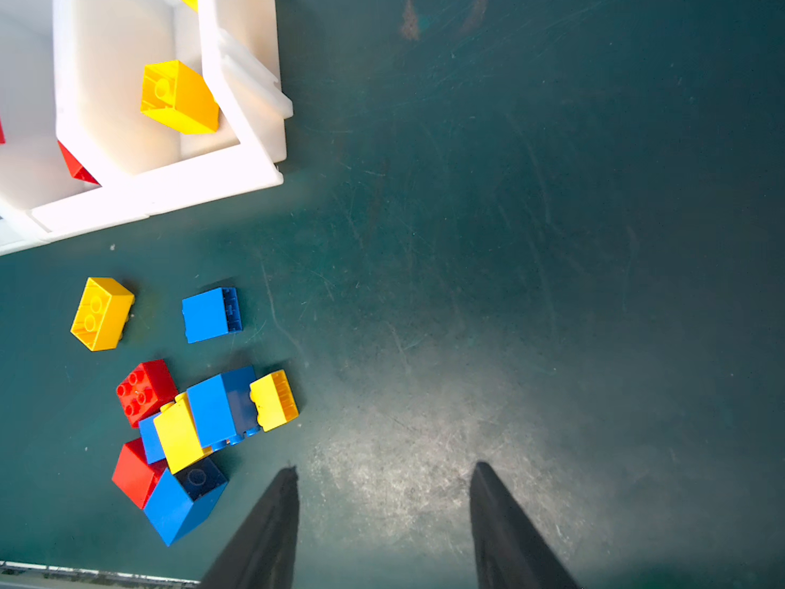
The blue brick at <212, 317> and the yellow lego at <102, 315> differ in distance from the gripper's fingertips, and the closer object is the blue brick.
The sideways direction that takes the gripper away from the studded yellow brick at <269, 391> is right.
